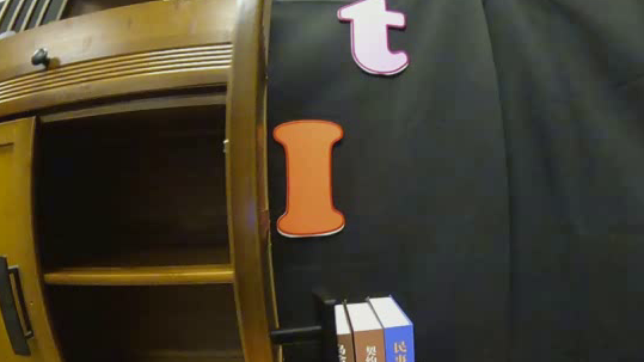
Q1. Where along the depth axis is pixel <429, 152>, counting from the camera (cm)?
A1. 104.0 cm

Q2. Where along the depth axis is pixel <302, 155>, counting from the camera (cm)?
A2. 102.4 cm

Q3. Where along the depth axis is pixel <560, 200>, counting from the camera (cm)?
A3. 84.3 cm

